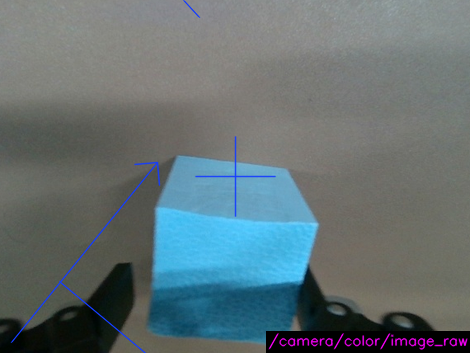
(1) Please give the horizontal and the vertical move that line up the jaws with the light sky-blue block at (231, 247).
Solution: Correction is 0.9 cm right and 3.0 cm up.
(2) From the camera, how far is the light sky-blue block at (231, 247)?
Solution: Close to 12.2 cm.
